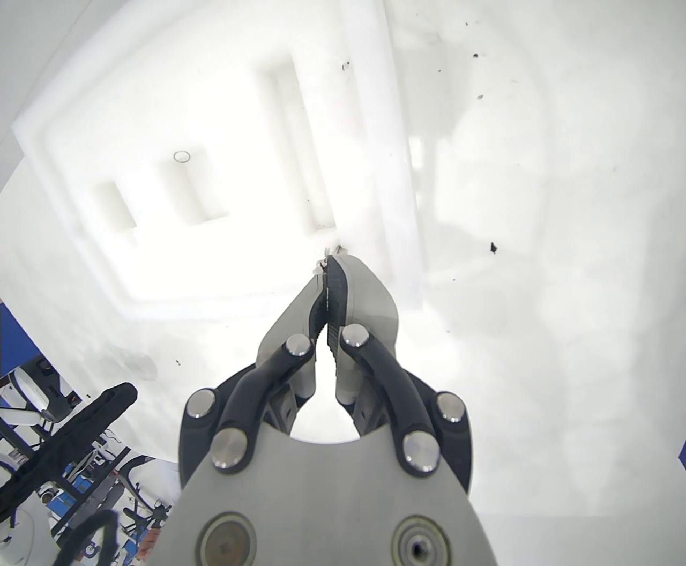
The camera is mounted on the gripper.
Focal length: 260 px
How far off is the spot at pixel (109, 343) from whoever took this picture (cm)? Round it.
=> The spot at pixel (109, 343) sits about 39 cm away.
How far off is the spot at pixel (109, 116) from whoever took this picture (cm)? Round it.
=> The spot at pixel (109, 116) sits about 17 cm away.
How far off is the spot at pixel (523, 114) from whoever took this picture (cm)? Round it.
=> The spot at pixel (523, 114) sits about 13 cm away.
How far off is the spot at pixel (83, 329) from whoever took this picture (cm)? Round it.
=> The spot at pixel (83, 329) sits about 40 cm away.
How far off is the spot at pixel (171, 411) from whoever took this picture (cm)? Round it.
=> The spot at pixel (171, 411) sits about 43 cm away.
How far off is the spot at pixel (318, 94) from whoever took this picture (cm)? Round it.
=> The spot at pixel (318, 94) sits about 13 cm away.
